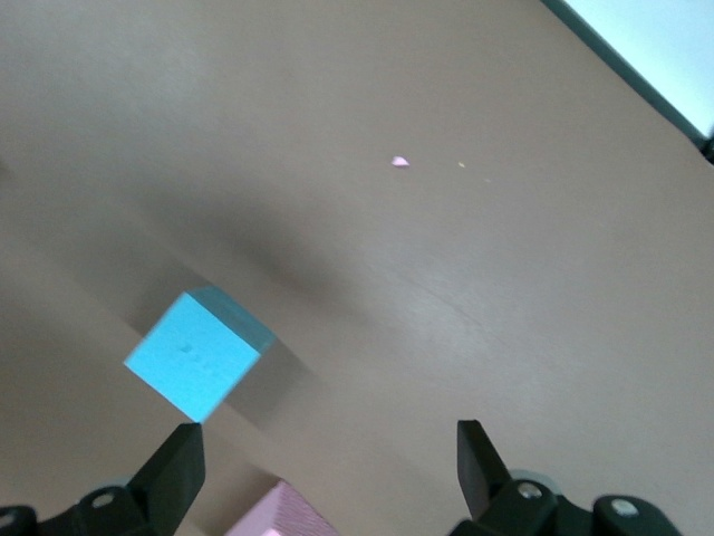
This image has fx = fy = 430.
If you had to move the pink cube at (283, 513) by hand to line it up with the gripper, which sideways direction in the image would you move it?
right
Moving the pink cube at (283, 513) toward the light blue block at (206, 341): up or down, as seen in the picture?
up
which way should the gripper go, right or left, to give the light blue block at (206, 341) more room?
right
If we drive the gripper forward 30 cm, do the fingertips go past the point where they'd be even with the pink cube at (283, 513)?
Yes
If we drive the gripper forward 4 cm, do the fingertips go past the point where they'd be even with the light blue block at (206, 341)?
No
